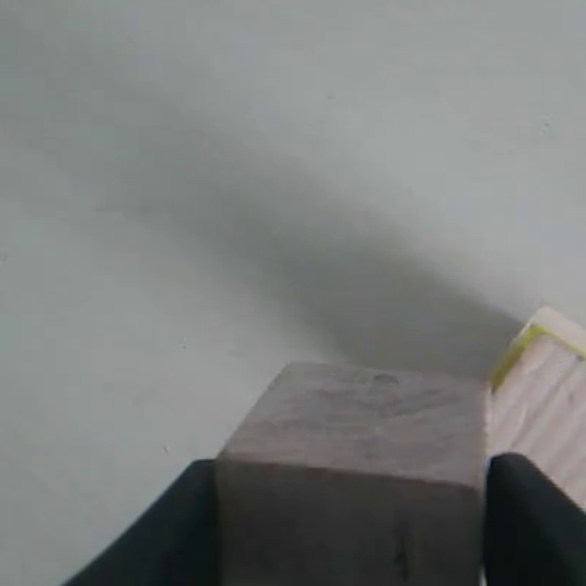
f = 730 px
Compute the depth of the small cube @ <352, 530> in camera coordinates.
a. 3.3 centimeters
b. 4.8 centimeters
c. 6.9 centimeters
d. 10.0 centimeters
d
